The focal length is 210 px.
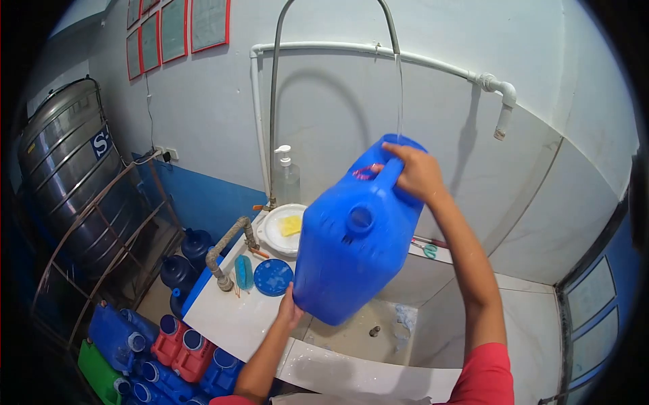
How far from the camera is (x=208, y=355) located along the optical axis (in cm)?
70.2

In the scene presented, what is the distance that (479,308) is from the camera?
232mm

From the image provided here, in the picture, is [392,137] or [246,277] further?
[246,277]

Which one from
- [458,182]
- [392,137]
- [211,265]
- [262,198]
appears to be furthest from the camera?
[262,198]

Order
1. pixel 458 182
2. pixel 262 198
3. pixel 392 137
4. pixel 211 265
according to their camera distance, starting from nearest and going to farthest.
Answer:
pixel 392 137
pixel 211 265
pixel 458 182
pixel 262 198

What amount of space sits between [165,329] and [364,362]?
103.5 centimetres

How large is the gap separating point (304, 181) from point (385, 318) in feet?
2.47

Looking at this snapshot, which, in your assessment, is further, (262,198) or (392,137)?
(262,198)

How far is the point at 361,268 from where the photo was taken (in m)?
0.27

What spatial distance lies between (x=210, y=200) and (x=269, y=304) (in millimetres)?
816

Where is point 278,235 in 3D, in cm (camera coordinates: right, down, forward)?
(-16.3, 11.0, 66.4)

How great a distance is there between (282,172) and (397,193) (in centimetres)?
47.5

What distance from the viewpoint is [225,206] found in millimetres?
1051

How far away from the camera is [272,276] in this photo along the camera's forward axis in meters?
0.58

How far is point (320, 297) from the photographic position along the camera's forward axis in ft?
1.27

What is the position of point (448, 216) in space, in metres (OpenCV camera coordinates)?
(0.196, 0.024, 0.299)

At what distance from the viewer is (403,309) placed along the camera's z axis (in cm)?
91.1

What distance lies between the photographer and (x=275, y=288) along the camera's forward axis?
1.822 feet

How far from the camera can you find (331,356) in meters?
0.43

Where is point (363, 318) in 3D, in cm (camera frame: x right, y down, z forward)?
(17.2, 57.0, 89.9)

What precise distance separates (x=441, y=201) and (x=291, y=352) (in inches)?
19.73

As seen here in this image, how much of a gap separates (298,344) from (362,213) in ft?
1.43
